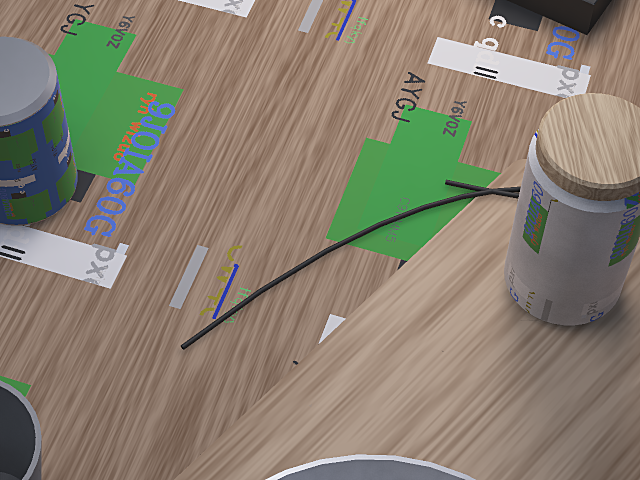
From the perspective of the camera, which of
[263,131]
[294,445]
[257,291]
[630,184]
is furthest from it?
[263,131]

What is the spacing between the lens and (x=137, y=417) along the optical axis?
862 mm

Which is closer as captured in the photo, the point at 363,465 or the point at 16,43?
the point at 363,465

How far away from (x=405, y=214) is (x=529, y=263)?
4.45 inches

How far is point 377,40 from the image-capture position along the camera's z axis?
104.4cm

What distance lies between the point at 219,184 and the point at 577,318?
10.13 inches

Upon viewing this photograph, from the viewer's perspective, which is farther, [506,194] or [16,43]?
[506,194]

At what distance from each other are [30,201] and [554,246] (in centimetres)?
33.8

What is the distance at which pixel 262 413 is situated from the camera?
86.4 centimetres

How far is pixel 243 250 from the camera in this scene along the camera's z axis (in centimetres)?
93.4

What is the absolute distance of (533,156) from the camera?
0.818 m

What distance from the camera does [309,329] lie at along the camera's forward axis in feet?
2.951

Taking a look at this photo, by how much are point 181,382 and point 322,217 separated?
15.4 centimetres

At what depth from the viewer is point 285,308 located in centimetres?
90.8

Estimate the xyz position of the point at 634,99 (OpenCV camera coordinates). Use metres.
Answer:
(0.225, -0.101, 1.014)

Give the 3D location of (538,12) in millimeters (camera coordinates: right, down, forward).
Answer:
(163, -170, 1060)

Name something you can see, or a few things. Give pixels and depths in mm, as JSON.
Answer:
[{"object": "jar", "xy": [577, 210], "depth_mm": 801}]

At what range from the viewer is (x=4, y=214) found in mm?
929
